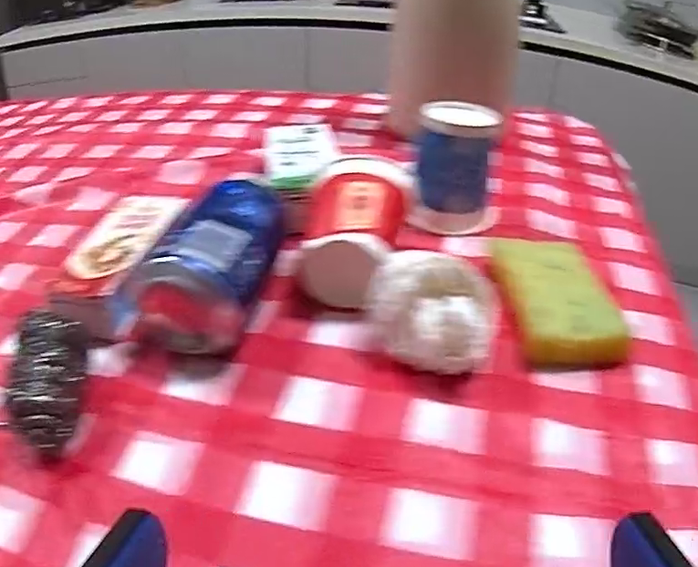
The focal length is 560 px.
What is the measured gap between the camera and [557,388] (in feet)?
0.928

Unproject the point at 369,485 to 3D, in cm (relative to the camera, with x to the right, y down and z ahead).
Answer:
(0.9, 8.9, 23.4)

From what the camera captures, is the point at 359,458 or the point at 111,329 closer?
the point at 359,458

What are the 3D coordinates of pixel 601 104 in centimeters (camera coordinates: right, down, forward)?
(78.5, -59.3, 158.6)

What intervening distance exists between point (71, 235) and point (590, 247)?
0.405 meters

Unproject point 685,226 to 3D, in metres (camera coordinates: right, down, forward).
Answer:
(1.200, -0.242, 1.747)

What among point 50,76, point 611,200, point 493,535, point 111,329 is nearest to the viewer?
point 493,535

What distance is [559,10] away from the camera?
74.16 inches

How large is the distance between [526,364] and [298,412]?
12.9 centimetres

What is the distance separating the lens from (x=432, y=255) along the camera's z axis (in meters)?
0.288

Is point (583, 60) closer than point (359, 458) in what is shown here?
No

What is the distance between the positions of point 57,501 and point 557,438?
24.5 centimetres

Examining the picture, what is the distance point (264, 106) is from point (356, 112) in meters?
0.110

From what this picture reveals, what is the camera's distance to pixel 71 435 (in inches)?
9.73

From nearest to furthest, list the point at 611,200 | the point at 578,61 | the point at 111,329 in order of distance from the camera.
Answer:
1. the point at 111,329
2. the point at 611,200
3. the point at 578,61

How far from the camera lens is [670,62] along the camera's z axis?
1.533 metres

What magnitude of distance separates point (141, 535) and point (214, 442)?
0.522 ft

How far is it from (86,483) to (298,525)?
104mm

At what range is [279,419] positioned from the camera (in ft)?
0.866

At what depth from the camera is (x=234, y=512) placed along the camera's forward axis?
0.221 m

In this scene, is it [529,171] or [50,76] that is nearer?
[529,171]

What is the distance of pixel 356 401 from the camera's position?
27.4 centimetres

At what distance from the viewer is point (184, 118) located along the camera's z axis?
61.0 centimetres
